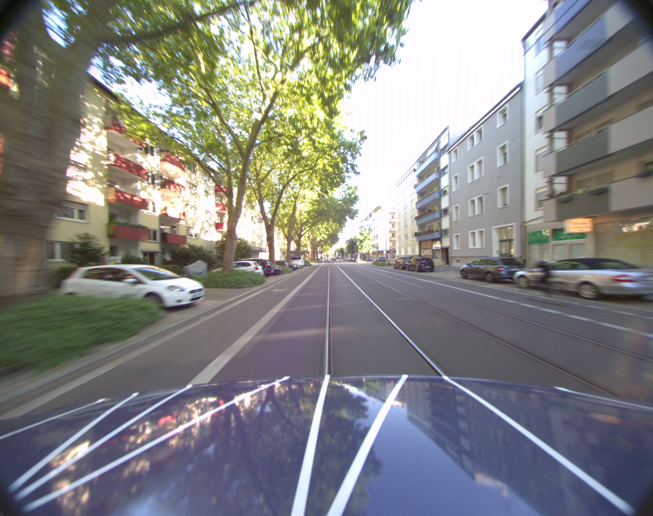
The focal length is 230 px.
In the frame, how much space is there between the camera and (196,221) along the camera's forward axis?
1155 inches

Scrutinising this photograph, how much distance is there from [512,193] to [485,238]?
15.4 ft

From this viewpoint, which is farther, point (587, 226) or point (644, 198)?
point (587, 226)

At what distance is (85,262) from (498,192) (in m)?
30.6

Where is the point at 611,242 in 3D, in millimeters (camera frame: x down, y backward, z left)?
(-981, -12314, -15246)

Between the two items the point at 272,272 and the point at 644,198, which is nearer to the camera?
the point at 644,198

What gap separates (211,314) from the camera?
24.9 ft

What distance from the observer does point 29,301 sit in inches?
175

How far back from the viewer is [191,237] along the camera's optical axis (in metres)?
28.6

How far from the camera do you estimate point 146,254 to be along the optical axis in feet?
71.1

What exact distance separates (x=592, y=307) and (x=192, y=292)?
12897mm

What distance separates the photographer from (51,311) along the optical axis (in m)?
4.61

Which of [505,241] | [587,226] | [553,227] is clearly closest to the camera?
[587,226]

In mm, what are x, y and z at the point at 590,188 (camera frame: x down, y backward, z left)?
(-4164, -13295, -15211)

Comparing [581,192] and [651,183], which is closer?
[651,183]

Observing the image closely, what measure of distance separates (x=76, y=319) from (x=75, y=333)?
0.29m

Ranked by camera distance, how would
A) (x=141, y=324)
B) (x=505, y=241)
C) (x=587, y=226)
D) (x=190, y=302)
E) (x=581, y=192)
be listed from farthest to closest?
(x=505, y=241), (x=587, y=226), (x=581, y=192), (x=190, y=302), (x=141, y=324)

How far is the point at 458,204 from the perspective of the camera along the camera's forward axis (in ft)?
86.2

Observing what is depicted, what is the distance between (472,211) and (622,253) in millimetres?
13075

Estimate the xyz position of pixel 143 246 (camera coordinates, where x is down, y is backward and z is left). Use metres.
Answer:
(-1.30, -21.00, 16.90)

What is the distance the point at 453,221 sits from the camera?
27.5 metres

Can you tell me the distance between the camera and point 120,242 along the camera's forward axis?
65.6 ft

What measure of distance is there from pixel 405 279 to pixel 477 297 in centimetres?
712
